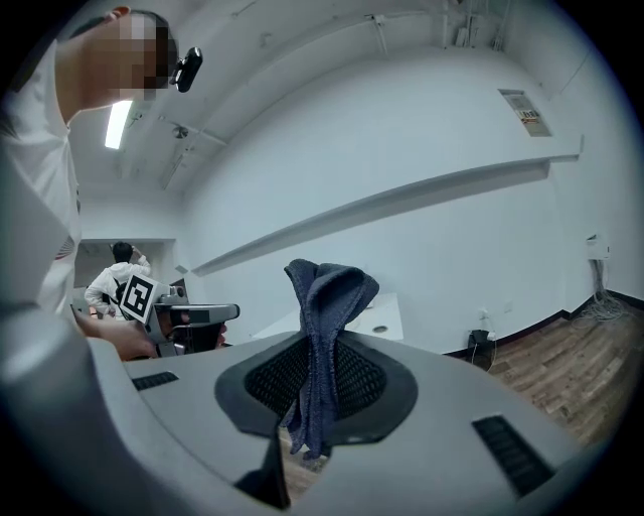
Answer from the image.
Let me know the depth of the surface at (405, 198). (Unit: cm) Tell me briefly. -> I'd estimate 109 cm.
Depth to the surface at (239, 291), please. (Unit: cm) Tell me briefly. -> Depth: 195 cm.
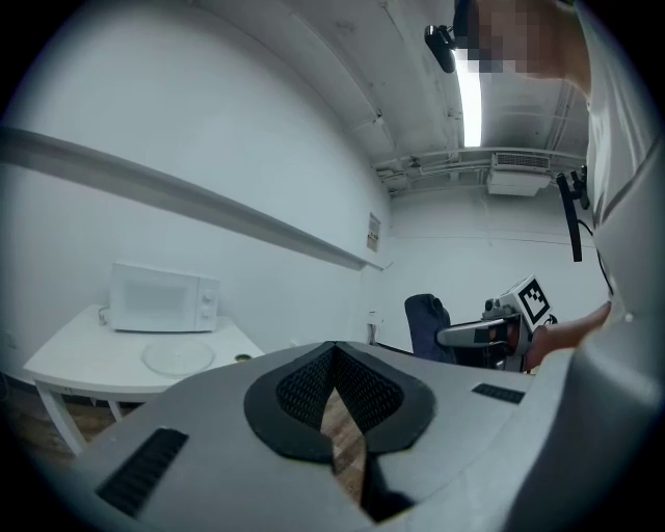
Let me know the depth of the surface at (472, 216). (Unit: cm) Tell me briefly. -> I'd estimate 217 cm.
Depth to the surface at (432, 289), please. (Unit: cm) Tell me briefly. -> Depth: 244 cm.
